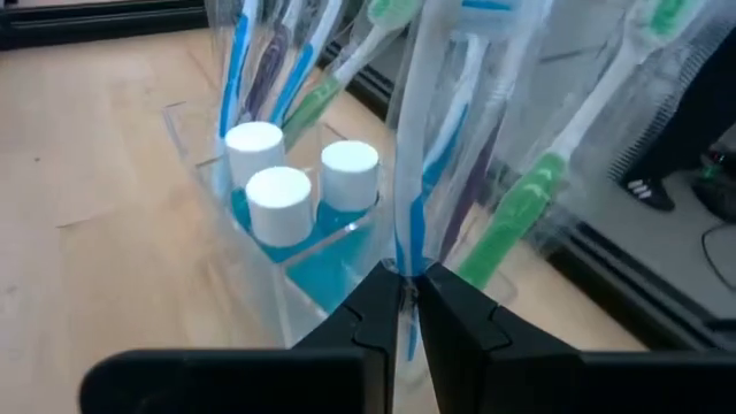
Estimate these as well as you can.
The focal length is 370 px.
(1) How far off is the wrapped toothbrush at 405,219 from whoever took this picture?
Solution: 0.097 m
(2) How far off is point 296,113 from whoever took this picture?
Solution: 0.188 m
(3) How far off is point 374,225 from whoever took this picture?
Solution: 0.148 m
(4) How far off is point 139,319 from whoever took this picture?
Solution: 0.189 m
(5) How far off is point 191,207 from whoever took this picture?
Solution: 0.248 m
